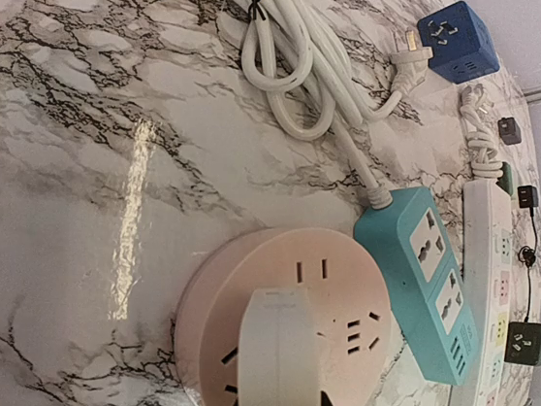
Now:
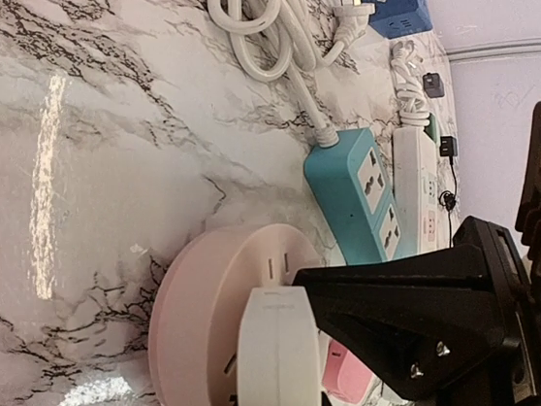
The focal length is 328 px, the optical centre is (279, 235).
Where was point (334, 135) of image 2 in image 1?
[386, 195]
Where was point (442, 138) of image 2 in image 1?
[520, 188]
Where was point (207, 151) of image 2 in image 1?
[239, 216]
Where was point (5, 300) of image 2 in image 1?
[27, 342]
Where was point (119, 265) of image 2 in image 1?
[138, 325]
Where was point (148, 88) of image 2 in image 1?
[176, 154]
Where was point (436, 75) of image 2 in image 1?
[511, 119]
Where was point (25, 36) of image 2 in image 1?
[55, 105]
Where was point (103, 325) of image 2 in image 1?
[117, 379]
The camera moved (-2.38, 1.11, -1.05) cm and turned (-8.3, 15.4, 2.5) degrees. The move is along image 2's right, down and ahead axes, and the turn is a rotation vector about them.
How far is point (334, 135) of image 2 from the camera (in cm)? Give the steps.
Match in image 1: (386, 195)
Lens distortion: small
Corrected for the turn = (386, 195) rotated by (8.3, -15.4, -2.5) degrees = (293, 146)
Parallax in x = 293 - 334 = -41 px
Pixels from centre = 293 - 279 = 14 px
Depth = (focal length * move right - pixels from centre * move ahead) / parallax = (328 * (-2.38) - 14 * (-1.05)) / (-41) = (-780.64 - (-14.7)) / (-41) = -765.94 / (-41) = 18.7 cm
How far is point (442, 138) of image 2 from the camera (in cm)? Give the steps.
Match in image 1: (520, 188)
Lens distortion: too large to triangulate
Estimated depth ≈ 50.0 cm
